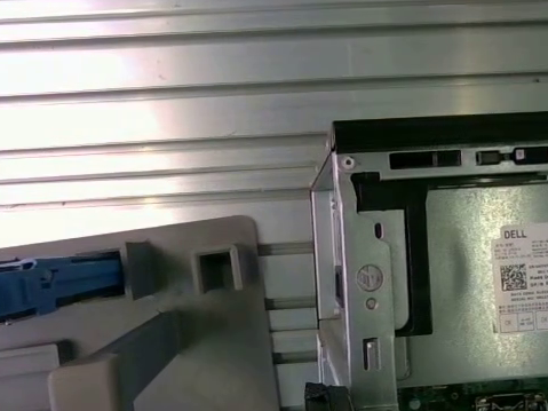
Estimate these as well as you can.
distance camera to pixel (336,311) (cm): 31
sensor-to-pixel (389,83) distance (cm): 34
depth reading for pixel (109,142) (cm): 34
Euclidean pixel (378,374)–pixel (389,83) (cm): 24
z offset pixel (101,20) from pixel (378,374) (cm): 19
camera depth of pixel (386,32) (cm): 34
